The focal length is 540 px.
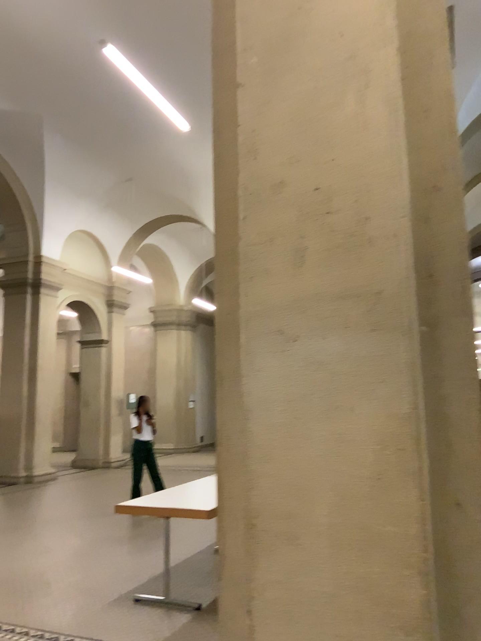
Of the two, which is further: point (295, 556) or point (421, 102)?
point (421, 102)

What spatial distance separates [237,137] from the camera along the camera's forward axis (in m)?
1.91

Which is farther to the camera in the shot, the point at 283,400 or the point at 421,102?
the point at 421,102

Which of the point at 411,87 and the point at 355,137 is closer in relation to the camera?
the point at 355,137

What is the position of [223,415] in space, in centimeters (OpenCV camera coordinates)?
(-7, 36, 197)

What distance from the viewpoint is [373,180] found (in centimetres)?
170

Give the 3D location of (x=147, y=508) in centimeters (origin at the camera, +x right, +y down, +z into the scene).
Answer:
(-70, 141, 399)

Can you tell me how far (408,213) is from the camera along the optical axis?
172cm

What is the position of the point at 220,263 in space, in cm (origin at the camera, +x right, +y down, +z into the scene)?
(-8, -21, 206)

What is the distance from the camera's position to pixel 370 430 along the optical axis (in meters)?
1.60

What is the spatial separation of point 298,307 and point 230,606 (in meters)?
0.99

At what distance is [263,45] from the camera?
1924 mm

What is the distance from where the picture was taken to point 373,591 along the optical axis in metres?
1.53

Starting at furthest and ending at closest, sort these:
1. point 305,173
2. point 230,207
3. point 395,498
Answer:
point 230,207
point 305,173
point 395,498

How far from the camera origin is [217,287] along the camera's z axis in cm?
207

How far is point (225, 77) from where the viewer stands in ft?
7.04

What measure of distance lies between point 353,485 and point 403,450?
0.18 m

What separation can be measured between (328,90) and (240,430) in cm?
118

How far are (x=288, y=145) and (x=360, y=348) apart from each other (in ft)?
2.41

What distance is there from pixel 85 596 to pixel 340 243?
374 cm

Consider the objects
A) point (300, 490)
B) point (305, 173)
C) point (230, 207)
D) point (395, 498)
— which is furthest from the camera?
point (230, 207)

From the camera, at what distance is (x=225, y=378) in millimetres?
1957

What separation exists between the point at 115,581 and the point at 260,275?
12.0 ft
